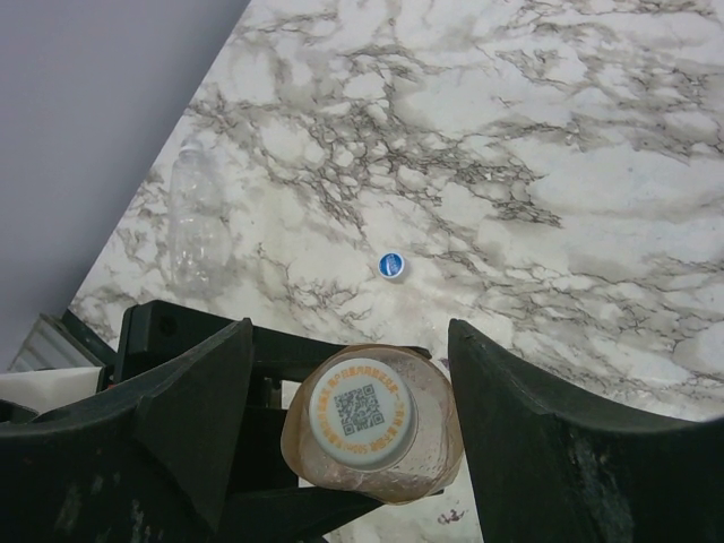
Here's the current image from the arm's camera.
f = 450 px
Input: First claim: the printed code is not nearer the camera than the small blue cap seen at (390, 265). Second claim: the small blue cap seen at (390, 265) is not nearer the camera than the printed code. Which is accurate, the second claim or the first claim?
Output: The second claim.
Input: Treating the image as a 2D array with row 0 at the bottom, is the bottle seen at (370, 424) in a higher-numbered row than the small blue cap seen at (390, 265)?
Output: No.
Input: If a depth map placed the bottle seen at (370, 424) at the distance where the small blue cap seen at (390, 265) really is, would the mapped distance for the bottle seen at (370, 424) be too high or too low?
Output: Too high.
